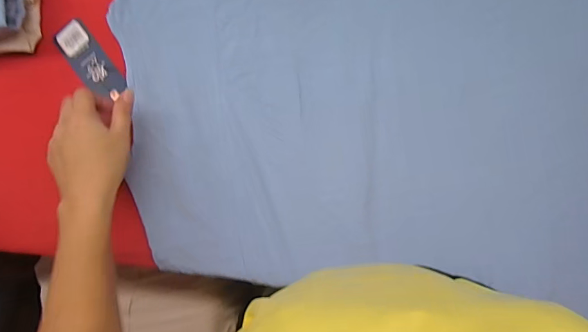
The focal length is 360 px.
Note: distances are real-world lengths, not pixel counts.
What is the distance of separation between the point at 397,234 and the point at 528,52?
0.783 feet

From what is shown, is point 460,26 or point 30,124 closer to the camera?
point 460,26

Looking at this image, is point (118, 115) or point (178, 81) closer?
point (118, 115)

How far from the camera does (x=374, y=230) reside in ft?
1.338

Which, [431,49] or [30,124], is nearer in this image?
[431,49]

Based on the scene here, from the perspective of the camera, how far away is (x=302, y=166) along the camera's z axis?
16.63 inches

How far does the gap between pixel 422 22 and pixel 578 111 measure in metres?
0.185

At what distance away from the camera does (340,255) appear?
411 millimetres

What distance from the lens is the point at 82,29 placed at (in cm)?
44.8

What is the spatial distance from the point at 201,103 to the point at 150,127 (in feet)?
0.221

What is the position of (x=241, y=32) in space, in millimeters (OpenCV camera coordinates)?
(-63, -157, 426)

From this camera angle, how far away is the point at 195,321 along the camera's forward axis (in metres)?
0.640

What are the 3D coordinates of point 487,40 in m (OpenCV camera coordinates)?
(0.210, -0.136, 0.404)

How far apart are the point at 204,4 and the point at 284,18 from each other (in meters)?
0.098

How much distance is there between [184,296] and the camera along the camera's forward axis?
0.636 metres

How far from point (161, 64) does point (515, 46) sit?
0.397 m

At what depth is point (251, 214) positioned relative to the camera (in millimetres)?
423

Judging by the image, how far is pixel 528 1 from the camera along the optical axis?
15.75 inches

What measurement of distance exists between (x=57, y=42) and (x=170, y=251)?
0.302 m

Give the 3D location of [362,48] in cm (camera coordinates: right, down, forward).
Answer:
(7.7, -13.2, 41.5)

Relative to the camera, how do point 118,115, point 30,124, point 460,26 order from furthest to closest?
point 30,124 → point 460,26 → point 118,115

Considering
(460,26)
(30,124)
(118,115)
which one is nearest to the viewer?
(118,115)

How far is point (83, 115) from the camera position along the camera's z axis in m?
0.346
